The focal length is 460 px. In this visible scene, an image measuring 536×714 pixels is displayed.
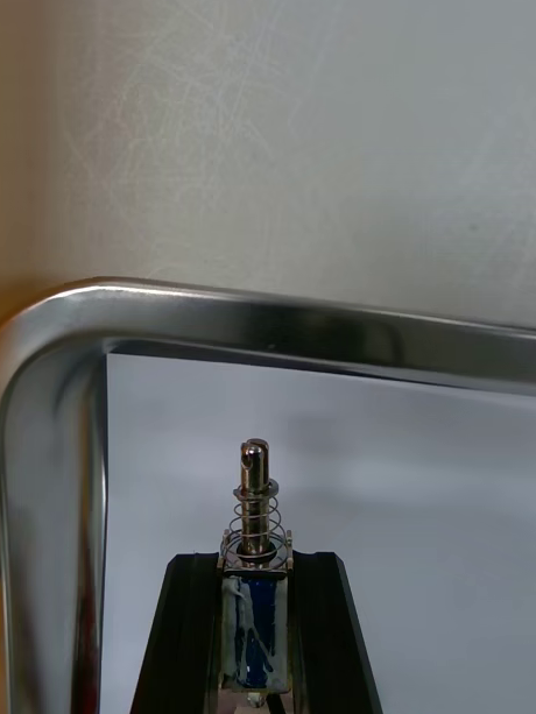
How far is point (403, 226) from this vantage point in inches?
4.65

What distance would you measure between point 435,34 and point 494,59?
16 mm

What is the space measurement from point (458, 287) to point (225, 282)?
62 mm

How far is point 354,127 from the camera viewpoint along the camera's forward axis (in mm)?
112

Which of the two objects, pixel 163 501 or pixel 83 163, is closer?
pixel 83 163

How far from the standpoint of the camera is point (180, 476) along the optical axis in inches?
5.22

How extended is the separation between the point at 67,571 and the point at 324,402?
3.48 inches

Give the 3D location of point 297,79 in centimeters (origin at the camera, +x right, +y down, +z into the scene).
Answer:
(0.7, -6.7, 10.9)

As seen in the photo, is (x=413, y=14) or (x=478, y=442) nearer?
(x=413, y=14)

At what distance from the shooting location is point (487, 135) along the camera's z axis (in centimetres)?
11.3

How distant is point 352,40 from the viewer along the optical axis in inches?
4.20

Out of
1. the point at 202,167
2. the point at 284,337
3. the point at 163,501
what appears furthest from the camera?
the point at 163,501

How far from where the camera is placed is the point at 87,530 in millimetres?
133

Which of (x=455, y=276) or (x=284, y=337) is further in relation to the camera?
(x=455, y=276)

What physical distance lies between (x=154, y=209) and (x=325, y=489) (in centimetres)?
9.2

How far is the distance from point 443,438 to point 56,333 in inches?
4.14

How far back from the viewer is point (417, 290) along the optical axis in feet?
0.40

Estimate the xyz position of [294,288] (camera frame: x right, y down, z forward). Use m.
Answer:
(0.007, -0.018, 0.121)

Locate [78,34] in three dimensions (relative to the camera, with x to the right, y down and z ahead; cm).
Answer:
(-4.5, -7.6, 10.5)

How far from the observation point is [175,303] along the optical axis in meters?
0.09

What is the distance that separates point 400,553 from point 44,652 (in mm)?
108

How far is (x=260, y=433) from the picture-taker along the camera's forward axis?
0.13 metres

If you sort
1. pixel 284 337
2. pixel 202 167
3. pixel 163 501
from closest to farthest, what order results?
pixel 284 337
pixel 202 167
pixel 163 501
